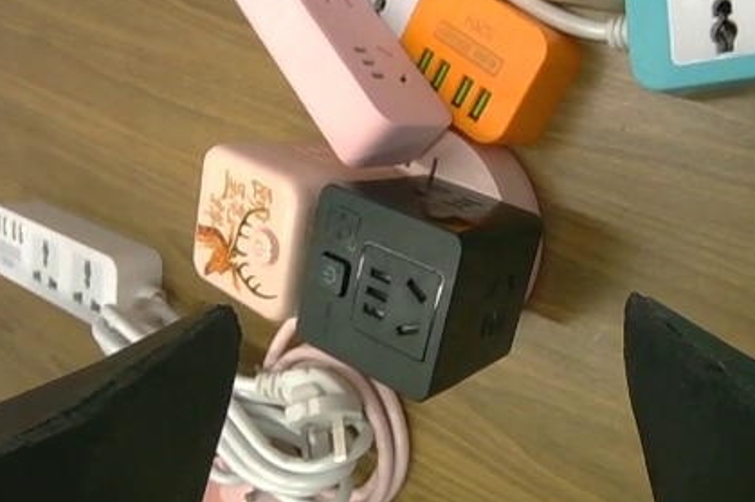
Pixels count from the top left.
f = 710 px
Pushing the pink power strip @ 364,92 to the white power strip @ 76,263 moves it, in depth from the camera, farther
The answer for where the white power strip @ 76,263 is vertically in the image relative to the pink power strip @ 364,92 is down.
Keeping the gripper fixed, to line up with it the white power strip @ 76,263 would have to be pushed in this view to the right.
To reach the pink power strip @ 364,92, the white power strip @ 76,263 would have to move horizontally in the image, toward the right.
